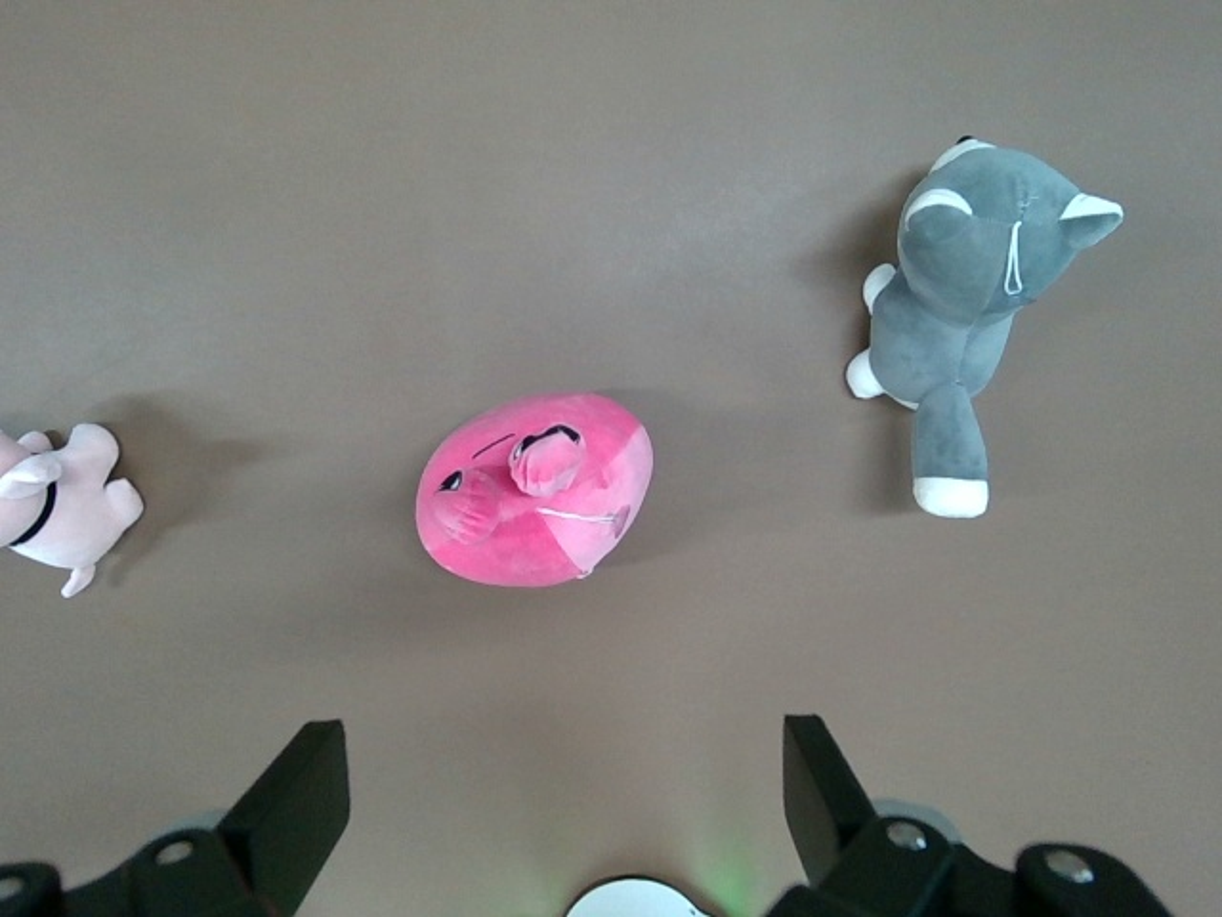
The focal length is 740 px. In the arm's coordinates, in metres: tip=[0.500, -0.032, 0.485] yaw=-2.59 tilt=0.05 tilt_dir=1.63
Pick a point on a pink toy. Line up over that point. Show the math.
Pink toy: at (527, 495)
Spot straight below the gripper: (606, 466)
Error right in the image ≈ -0.052 m
Error up in the image ≈ -0.015 m
Image right, in the arm's axes = (cos(yaw), sin(yaw)) = (cos(-2.59), sin(-2.59)) = (-0.852, -0.524)
Image up, in the arm's axes = (-sin(yaw), cos(yaw)) = (0.524, -0.852)
Move = error right × image right + error up × image up = -0.052 × (-0.852, -0.524) + (-0.015) × (0.524, -0.852) = (0.036, 0.040) m
Target = tip + move = (0.500, -0.032) + (0.036, 0.040) = (0.536, 0.008) m
Length of the move = √(0.036² + 0.040²) = 0.054 m
Lined up before moving (within 0.02 m)? 0.054 ≥ 0.02, so no
